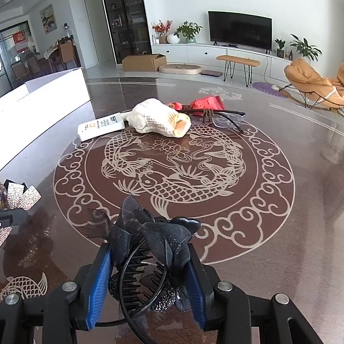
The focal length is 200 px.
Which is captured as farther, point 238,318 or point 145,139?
point 145,139

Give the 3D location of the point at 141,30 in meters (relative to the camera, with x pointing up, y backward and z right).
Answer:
(2.685, -2.987, -0.451)

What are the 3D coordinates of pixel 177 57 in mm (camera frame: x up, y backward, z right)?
(2027, -3066, 168)

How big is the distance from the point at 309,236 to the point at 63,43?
16.938ft

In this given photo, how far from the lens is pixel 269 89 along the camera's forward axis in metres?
2.08

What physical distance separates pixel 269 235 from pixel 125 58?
3.51 m

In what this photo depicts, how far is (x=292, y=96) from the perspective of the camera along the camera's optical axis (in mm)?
1935

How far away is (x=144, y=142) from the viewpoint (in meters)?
0.31

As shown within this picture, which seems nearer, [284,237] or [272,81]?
[284,237]

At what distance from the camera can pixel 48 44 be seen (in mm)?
3643

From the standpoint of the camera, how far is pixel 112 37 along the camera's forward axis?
323.8 centimetres

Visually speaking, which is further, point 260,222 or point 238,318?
point 260,222

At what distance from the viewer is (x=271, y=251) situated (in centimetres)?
16.8

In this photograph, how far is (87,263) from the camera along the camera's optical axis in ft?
0.54

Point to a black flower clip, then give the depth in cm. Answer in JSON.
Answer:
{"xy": [155, 244], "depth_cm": 10.2}

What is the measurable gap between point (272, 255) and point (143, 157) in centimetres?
21.1

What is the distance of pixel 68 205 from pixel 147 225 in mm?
156

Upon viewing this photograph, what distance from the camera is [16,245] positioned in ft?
0.57
